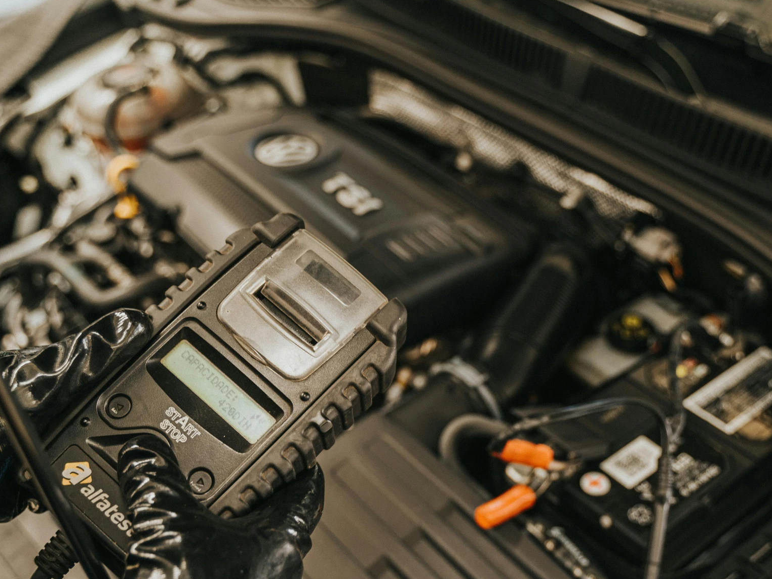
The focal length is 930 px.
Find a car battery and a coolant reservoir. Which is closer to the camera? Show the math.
Car battery: at (706, 459), depth ≈ 78.2 cm
Coolant reservoir: at (131, 102), depth ≈ 109.8 cm
Depths: 78.2 < 109.8
Answer: car battery
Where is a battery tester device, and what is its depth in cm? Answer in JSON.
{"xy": [237, 374], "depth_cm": 62.2}
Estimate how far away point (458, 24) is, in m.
1.045
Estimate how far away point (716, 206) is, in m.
0.865
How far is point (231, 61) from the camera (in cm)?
127.1
